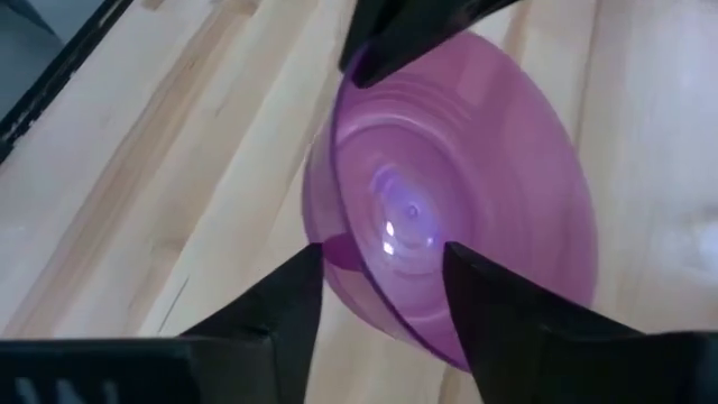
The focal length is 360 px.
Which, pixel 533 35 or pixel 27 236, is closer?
pixel 27 236

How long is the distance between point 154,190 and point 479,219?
20.1 centimetres

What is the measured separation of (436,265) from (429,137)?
0.178ft

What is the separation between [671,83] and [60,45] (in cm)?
46.9

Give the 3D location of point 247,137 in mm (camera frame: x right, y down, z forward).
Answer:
(-75, -45, 254)

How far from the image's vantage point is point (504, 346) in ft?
0.24

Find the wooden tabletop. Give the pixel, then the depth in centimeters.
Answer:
(147, 192), 23.7 centimeters

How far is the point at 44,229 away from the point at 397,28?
24.7 cm

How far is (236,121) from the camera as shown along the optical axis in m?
0.26

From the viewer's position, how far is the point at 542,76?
283mm

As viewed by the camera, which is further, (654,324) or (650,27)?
(650,27)

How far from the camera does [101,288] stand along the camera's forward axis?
0.22 metres

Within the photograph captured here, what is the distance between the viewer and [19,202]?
23.1 centimetres

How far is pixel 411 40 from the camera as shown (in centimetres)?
10.5

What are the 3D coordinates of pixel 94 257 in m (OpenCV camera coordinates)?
(-0.159, 0.033, 0.222)

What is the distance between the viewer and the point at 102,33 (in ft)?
0.91

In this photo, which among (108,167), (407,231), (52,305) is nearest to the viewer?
(407,231)

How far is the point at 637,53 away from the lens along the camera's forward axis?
0.29 meters
